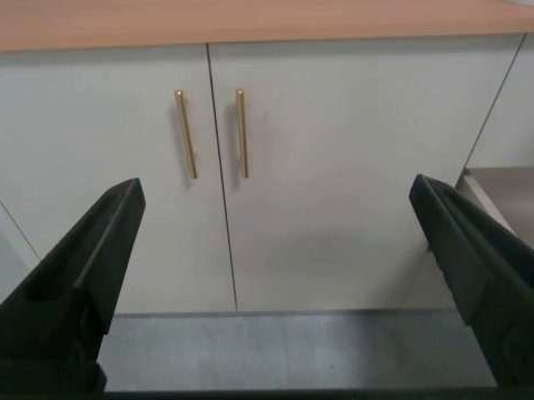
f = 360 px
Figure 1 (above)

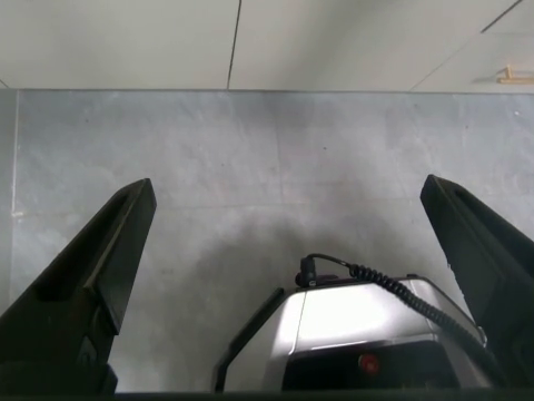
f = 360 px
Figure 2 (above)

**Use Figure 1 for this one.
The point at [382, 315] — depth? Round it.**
The point at [382, 315] sits about 0.98 m away.

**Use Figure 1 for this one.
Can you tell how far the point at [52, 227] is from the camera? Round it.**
It's 0.65 m away.

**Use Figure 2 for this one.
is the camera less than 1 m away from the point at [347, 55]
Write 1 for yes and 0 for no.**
1

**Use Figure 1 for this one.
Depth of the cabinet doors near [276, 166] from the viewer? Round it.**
0.57 m, roughly.

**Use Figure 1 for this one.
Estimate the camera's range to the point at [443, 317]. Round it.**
I'd estimate 0.98 m.

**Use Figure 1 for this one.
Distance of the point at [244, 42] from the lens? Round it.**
Roughly 0.44 m.

